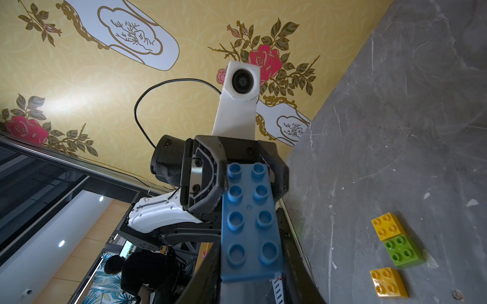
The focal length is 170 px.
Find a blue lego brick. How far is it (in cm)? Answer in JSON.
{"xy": [251, 240], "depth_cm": 8.7}
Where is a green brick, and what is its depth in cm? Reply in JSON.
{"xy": [406, 257], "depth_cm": 23.1}
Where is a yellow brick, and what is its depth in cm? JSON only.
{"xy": [388, 282], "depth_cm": 24.0}
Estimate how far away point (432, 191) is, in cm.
25.2
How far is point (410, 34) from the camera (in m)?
0.38
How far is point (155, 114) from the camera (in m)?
0.62
